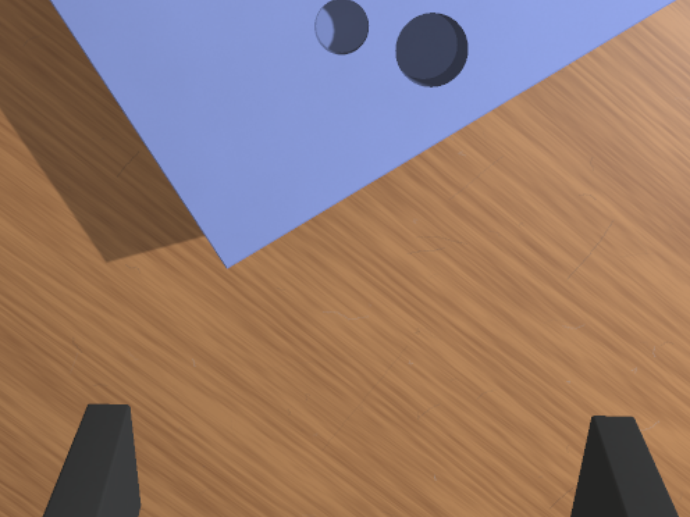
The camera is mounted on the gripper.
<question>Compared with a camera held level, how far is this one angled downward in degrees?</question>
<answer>76</answer>
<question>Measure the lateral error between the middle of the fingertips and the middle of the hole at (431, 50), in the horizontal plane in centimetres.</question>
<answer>5</answer>
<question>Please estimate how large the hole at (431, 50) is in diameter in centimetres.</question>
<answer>2</answer>
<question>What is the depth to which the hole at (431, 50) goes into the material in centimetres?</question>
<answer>3</answer>
